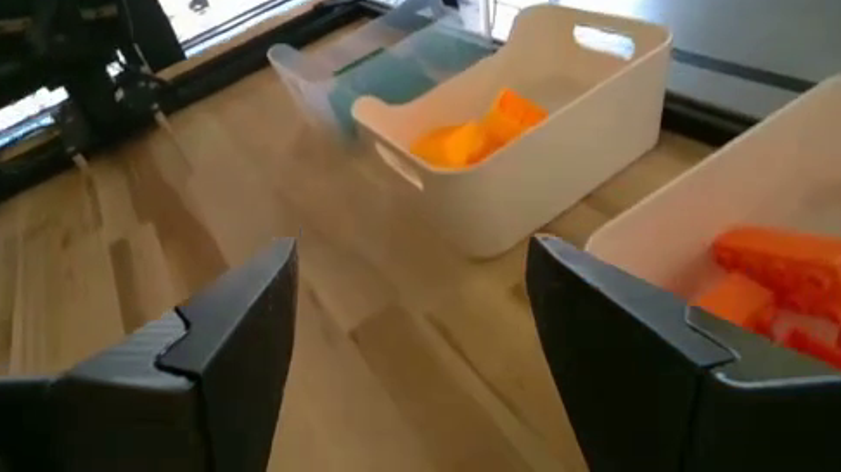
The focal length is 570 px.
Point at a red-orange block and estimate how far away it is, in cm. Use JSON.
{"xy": [822, 274], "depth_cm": 23.1}
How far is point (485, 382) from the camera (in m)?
0.300
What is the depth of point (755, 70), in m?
1.781
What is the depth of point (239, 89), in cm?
73.0
